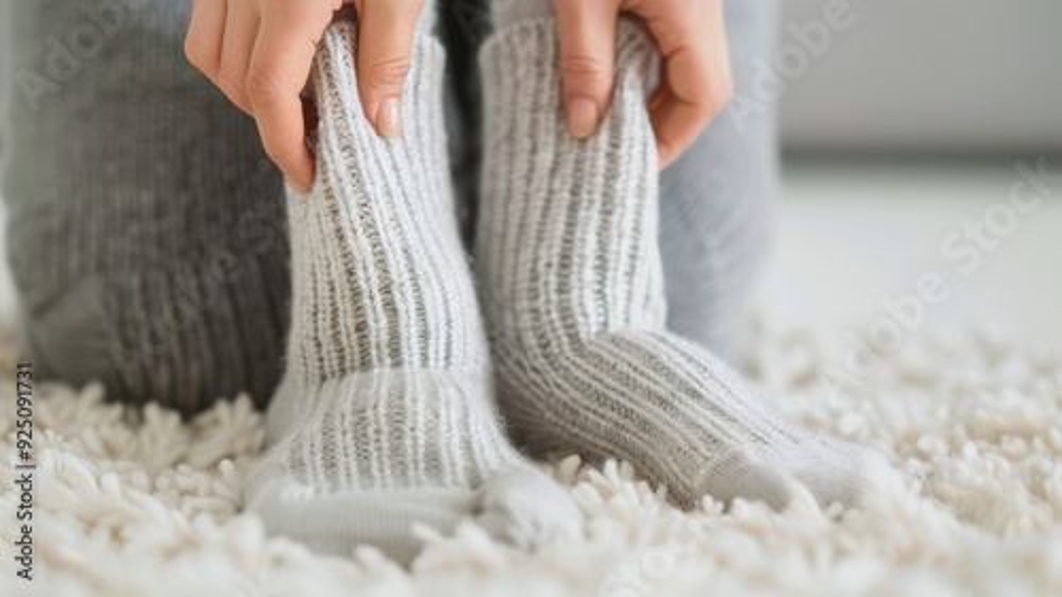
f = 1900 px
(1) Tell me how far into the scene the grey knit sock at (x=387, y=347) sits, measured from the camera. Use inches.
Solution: Approximately 31.9 in.
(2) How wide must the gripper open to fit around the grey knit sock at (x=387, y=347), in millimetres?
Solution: Approximately 84 mm.
